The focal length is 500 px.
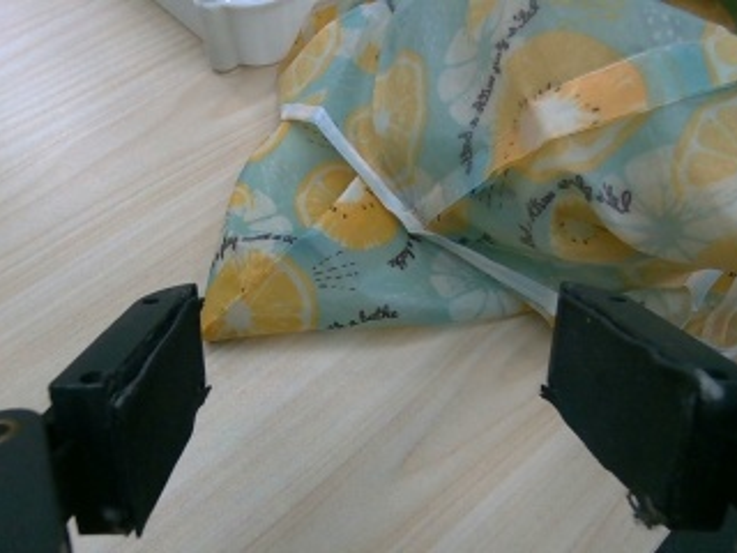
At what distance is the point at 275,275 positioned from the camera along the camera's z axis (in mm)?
168

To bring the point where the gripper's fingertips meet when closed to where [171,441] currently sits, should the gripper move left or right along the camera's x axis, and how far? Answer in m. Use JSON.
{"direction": "left", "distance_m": 0.036}

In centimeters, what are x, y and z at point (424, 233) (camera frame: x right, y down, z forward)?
(2.0, -1.5, 18.2)

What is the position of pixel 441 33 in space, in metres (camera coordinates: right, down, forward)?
(0.023, -0.079, 0.163)

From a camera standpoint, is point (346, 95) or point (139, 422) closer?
point (139, 422)

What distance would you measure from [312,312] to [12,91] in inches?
7.95

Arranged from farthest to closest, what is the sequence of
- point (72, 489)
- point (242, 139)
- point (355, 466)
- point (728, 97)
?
point (242, 139), point (355, 466), point (728, 97), point (72, 489)

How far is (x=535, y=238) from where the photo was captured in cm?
14.8

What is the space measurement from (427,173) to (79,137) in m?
0.17

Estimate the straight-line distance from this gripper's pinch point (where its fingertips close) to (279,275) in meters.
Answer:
0.06

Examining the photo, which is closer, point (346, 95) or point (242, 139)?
point (346, 95)

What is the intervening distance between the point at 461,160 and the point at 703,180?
6.2 cm

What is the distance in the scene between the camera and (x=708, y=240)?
12.6 centimetres

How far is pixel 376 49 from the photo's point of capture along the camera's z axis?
0.683 feet

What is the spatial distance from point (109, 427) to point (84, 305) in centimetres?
14.2

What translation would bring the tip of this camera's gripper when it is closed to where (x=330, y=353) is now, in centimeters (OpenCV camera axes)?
(-1.7, 2.0, 6.7)

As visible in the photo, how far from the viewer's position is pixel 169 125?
0.23 metres

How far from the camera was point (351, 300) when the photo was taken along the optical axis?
172mm

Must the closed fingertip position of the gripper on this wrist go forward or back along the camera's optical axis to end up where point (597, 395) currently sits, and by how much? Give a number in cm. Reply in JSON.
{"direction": "back", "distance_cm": 2.6}

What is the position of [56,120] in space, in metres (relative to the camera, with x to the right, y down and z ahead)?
(-0.150, -0.075, 0.230)

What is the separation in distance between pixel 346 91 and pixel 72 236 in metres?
0.13

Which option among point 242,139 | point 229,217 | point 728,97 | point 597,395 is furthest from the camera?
point 242,139

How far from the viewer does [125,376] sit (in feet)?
0.22

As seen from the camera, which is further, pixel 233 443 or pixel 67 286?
pixel 67 286

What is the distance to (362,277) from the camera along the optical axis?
0.17 m

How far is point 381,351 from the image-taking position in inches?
7.19

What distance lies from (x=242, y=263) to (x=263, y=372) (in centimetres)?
3.9
